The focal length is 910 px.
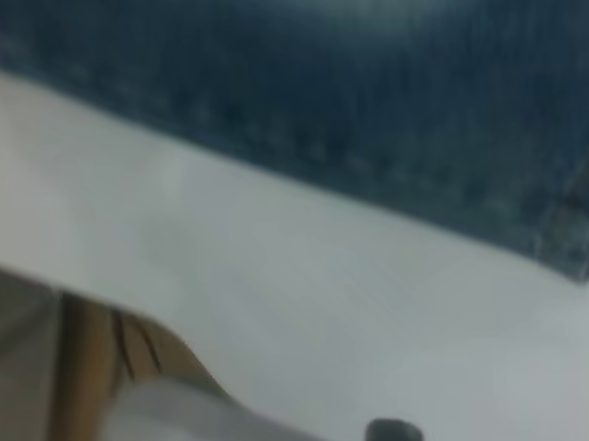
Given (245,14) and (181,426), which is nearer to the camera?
(245,14)

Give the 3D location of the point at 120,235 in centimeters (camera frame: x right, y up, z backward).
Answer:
(-7.4, -0.6, -39.0)

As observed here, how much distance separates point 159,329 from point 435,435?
4.95 inches

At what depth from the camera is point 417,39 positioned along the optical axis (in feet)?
1.066

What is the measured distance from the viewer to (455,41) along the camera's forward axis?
1.048ft

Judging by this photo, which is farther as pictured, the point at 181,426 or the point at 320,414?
the point at 181,426

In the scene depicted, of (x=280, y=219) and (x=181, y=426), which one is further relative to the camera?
(x=181, y=426)

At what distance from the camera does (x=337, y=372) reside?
1.152 ft

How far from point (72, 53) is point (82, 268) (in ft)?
0.303

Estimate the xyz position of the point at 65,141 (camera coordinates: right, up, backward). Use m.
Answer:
(-0.099, 0.034, -0.398)

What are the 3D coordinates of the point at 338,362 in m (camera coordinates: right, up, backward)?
(0.017, -0.055, -0.350)

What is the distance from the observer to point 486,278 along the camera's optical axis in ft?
1.056

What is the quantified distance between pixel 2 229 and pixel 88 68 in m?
0.089

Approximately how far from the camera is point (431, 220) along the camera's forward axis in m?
0.328

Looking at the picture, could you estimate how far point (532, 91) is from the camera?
309mm

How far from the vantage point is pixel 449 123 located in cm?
32.2

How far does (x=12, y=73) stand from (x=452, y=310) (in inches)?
8.56

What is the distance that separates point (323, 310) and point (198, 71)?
0.107 meters

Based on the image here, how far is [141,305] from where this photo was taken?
0.390 metres

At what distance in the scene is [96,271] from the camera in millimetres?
398
